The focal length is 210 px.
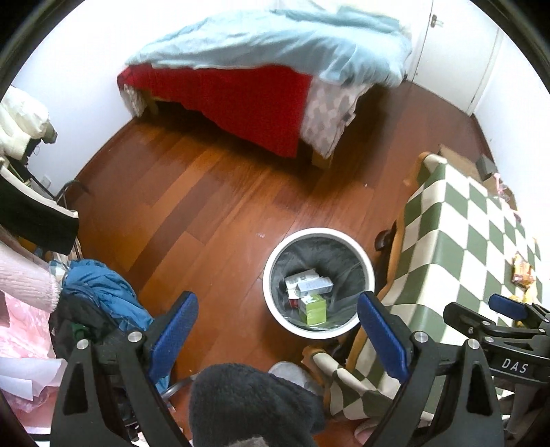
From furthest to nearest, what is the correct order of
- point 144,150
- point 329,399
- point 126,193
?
point 144,150, point 126,193, point 329,399

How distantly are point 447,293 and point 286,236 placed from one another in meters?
0.61

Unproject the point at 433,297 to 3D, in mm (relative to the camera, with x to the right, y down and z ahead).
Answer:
(252, 104, 262)

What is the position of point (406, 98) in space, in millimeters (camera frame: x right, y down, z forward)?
(1204, -1263, 1406)

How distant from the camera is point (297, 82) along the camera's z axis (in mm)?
575

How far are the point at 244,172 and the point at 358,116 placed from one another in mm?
871

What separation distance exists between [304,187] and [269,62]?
1.776 feet

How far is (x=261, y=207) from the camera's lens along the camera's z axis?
86.2cm

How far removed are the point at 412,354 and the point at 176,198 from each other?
1.01 meters

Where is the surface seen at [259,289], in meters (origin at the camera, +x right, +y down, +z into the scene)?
(-0.063, 0.197, 0.719)

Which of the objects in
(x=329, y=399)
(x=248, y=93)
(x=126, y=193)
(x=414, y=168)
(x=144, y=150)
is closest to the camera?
(x=329, y=399)

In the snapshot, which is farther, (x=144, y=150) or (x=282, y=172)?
(x=144, y=150)

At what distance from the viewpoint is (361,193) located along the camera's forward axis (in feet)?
2.90

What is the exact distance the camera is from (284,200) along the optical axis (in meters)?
0.87

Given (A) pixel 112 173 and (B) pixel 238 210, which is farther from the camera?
(A) pixel 112 173

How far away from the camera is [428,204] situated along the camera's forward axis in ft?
1.28

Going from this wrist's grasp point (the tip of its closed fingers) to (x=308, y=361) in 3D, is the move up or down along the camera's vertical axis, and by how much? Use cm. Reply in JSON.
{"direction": "down", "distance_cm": 30.0}

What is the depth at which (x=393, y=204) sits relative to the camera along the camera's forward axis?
2.820 feet

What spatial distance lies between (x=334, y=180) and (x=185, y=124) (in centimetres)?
101.5

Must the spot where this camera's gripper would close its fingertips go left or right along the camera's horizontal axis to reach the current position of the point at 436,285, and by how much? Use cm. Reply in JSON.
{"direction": "right", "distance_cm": 26.2}

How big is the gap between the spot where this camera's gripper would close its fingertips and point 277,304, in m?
0.37

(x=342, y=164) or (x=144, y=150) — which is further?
(x=144, y=150)

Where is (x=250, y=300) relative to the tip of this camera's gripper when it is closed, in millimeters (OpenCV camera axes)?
(-94, 196, 573)

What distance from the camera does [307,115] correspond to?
66.5 cm

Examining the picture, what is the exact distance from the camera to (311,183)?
909 mm

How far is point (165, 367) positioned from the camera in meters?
0.07

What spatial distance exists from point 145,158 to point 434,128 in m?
2.12
